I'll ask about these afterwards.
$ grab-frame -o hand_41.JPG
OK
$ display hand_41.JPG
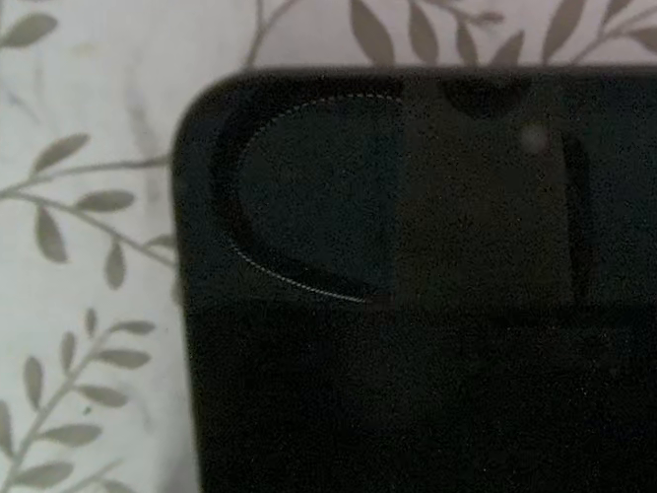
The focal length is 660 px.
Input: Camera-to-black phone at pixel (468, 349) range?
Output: 8.6 cm
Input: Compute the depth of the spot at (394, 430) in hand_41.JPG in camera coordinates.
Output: 9.1 cm
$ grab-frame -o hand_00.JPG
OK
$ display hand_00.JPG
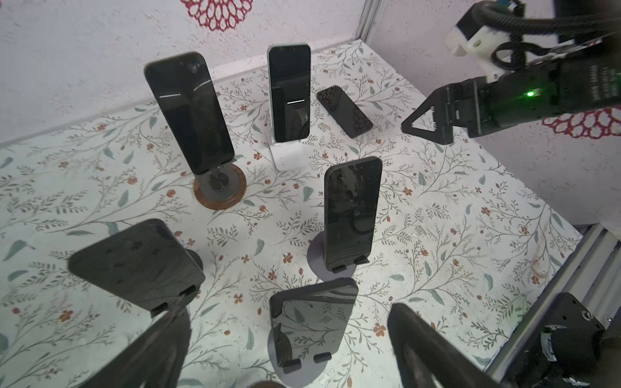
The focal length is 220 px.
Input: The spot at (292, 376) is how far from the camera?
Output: 28.9 cm
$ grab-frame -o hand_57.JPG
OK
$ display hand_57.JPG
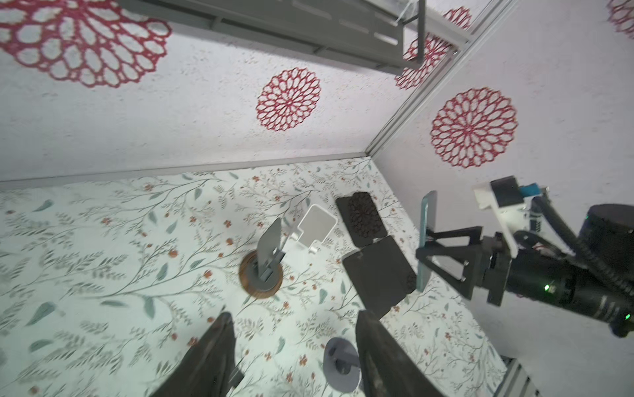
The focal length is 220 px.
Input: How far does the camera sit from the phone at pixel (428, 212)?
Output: 34.9 cm
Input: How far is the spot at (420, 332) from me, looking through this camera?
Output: 54.7 cm
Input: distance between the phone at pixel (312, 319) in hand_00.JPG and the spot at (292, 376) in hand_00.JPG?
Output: 16.0 cm
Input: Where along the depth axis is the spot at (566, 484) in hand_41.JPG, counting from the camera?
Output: 8.7 cm
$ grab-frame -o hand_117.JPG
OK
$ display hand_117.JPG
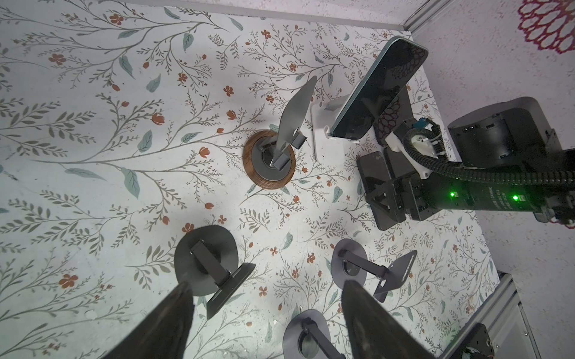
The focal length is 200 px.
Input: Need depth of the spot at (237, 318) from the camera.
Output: 27.6 cm
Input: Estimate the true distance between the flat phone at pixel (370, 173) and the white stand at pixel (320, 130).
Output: 14.1 cm
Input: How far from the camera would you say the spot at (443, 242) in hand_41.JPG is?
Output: 8.3 cm
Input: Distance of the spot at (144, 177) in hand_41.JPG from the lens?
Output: 9.6 cm
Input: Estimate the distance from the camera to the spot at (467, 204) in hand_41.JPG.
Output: 8.1 cm
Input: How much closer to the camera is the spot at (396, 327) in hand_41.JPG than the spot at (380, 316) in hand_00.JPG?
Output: 24.7 cm
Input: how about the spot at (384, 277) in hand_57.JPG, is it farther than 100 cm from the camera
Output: no
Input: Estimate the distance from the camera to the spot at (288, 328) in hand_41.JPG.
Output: 9.1 cm
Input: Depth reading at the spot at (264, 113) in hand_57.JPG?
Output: 53.9 cm
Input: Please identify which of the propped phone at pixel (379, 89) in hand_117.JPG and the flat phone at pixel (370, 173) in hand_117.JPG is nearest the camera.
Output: the propped phone
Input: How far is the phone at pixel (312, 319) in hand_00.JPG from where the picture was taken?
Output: 19.0 cm
